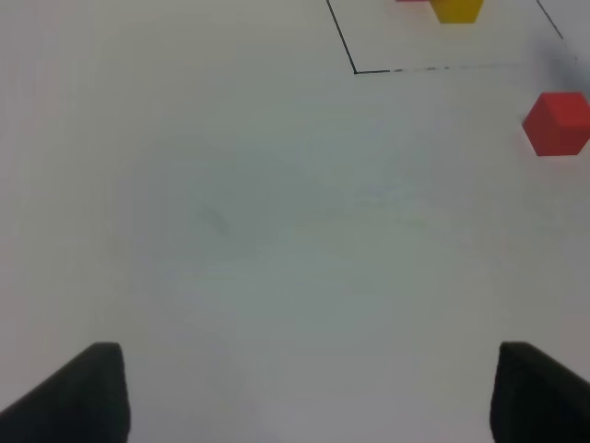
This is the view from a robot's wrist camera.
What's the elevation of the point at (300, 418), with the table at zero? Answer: approximately 0.0 centimeters
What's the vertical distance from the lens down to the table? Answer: approximately 34.9 centimeters
